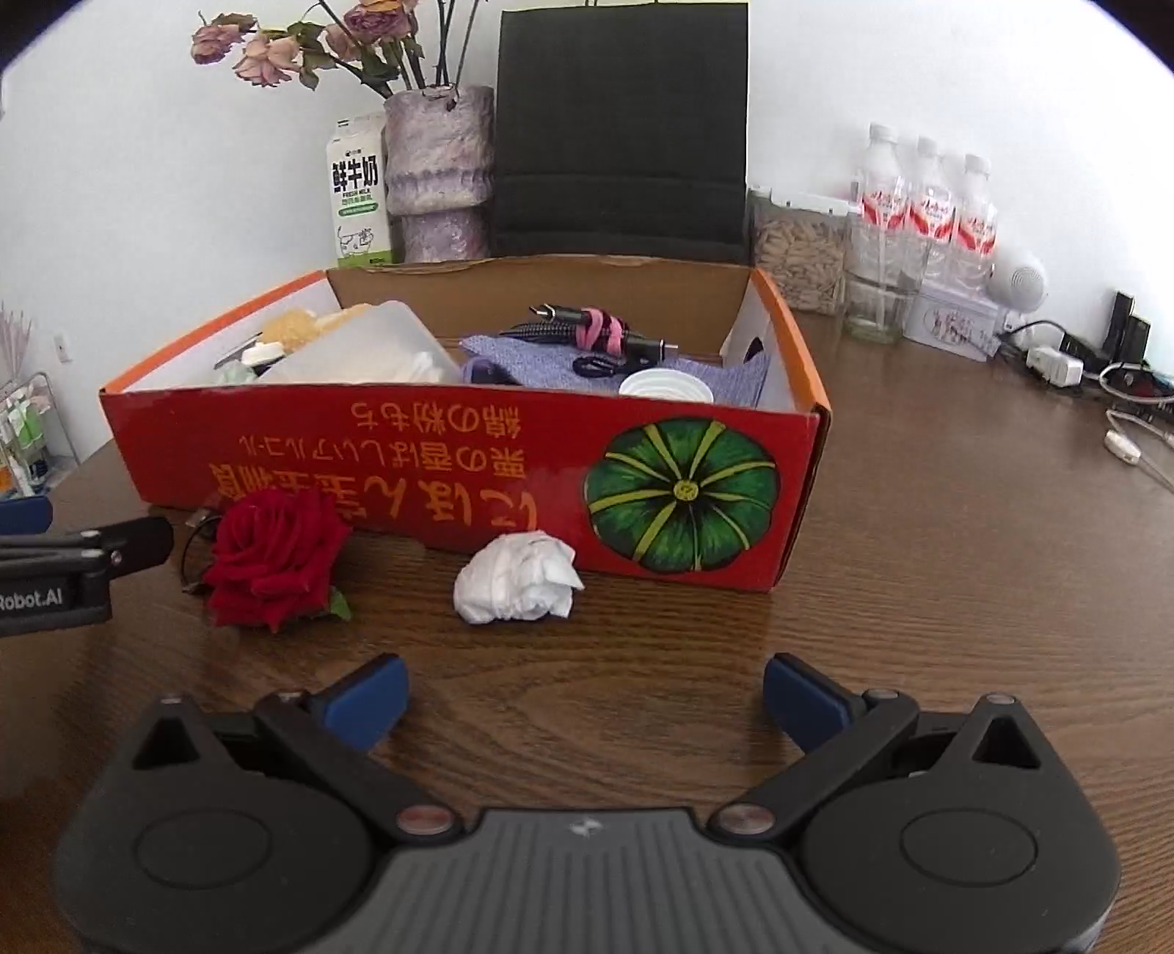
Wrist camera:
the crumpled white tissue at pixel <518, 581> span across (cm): 2.9
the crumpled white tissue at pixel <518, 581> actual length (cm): 4.1
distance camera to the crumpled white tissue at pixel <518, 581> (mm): 164
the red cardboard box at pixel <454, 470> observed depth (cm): 17.5
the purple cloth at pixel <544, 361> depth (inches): 9.9
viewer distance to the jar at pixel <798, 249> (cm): 46.3
